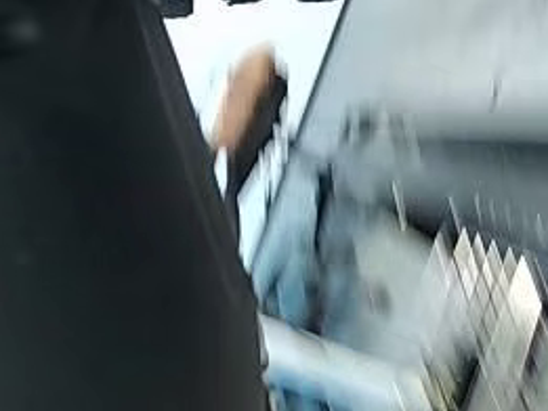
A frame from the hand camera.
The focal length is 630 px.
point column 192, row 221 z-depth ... 7 centimeters
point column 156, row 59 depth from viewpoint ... 6 centimeters
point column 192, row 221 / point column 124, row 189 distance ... 1 centimeter
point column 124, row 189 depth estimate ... 6 centimeters
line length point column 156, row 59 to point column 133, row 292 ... 2 centimeters
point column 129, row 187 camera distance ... 6 centimeters
